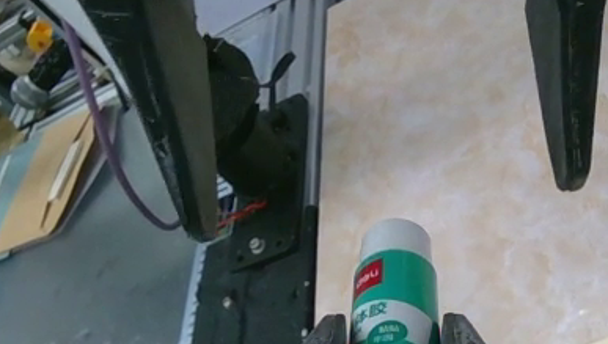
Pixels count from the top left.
Estimate how far the point at (x=71, y=237) lies from the point at (x=376, y=305) in the physical scene. Reply in plain English.
Measured in 3D, the distance from the point at (x=376, y=305) to the point at (x=71, y=237) is 71.9 cm.
Depth estimate for the point at (x=25, y=63), please. Reply in plain English.
The point at (x=25, y=63) appears at a camera distance of 144.8 cm.
Please identify which of the point at (x=415, y=329) and the point at (x=71, y=237) is nearest the camera. Reply in plain English.
For the point at (x=415, y=329) versus the point at (x=71, y=237), closer to the camera is the point at (x=415, y=329).
